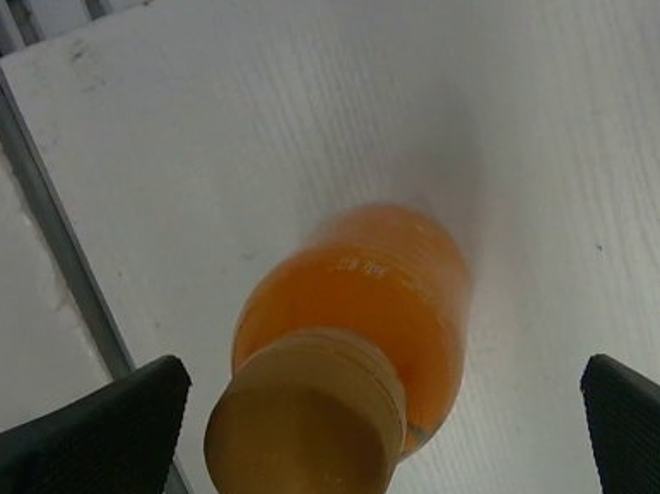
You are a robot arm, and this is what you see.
Q1. Forward distance along the approach axis, fingertips to the bottle near (351, 334) in millimeters? Roughly is fine.
A1. 11

Q2. Give the horizontal offset in the image from the fingertips to the bottle near (351, 334). I need it in millimeters. Roughly is fine. Use signs: + is left.
A2. 5

